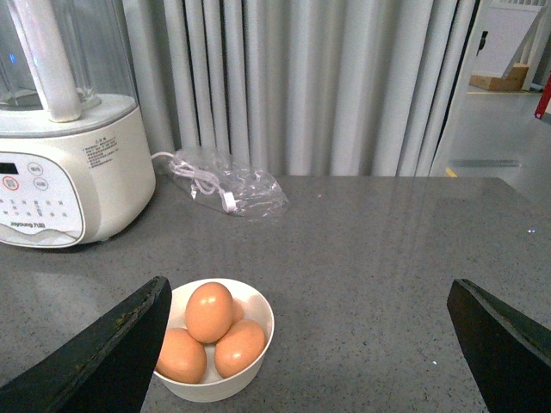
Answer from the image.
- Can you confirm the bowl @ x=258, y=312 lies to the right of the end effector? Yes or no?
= No
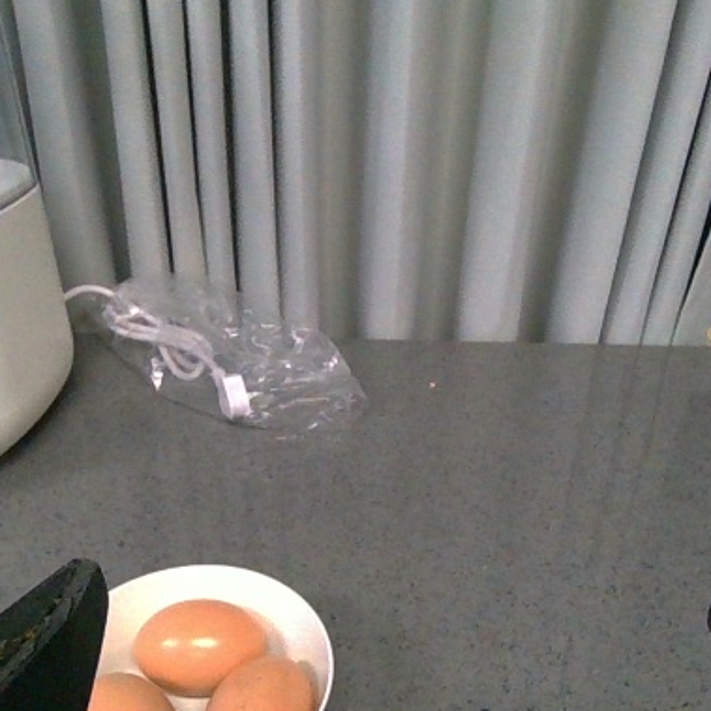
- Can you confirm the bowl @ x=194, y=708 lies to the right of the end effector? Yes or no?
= No
